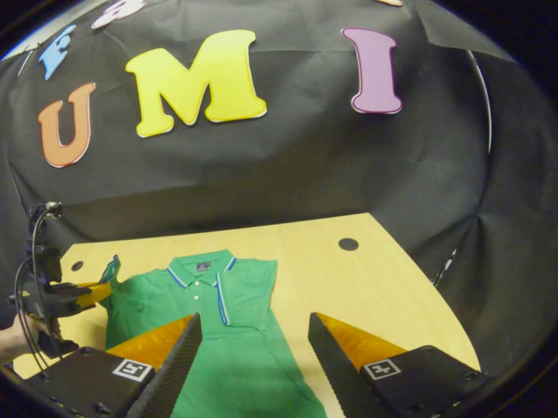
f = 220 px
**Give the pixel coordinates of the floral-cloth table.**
not in this picture

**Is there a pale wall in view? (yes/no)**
no

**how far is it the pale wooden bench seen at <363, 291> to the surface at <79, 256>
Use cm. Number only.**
87.1

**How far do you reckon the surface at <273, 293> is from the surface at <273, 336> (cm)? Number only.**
11.4

